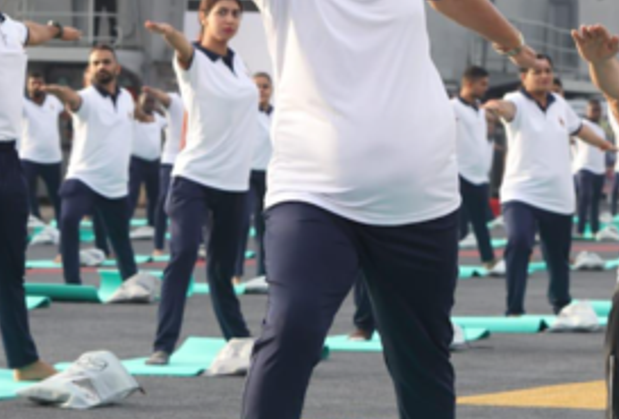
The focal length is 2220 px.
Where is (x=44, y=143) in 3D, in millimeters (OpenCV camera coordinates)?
(-2980, -738, 24860)

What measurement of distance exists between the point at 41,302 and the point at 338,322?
8.89 ft

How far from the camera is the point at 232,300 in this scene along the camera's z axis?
13.3 metres

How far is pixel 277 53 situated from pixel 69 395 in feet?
16.2

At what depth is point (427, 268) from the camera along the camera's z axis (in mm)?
6477

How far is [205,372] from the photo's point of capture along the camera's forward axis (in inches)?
515

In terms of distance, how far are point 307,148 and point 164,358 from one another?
23.5 feet

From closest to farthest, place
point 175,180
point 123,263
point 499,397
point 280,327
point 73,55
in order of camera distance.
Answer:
1. point 280,327
2. point 499,397
3. point 175,180
4. point 123,263
5. point 73,55

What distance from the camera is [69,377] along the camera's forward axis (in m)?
11.3

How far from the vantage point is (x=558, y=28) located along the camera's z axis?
52532 millimetres

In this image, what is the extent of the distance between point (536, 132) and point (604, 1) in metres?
40.2

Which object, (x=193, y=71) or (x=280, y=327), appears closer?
(x=280, y=327)

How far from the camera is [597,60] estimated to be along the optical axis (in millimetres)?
7093

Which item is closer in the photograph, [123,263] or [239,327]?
[239,327]

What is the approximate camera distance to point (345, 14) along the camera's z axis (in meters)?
6.35

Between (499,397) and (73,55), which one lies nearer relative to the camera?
(499,397)

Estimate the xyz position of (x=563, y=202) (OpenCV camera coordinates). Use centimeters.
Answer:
(198, -5, 1730)

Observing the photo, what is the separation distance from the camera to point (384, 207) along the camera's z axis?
637 cm

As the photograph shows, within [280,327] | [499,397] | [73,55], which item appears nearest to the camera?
[280,327]

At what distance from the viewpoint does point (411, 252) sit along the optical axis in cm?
644

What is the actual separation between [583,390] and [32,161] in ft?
44.7

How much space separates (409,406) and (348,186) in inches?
29.1

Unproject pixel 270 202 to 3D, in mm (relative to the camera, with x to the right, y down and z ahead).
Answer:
(-112, -20, 6468)
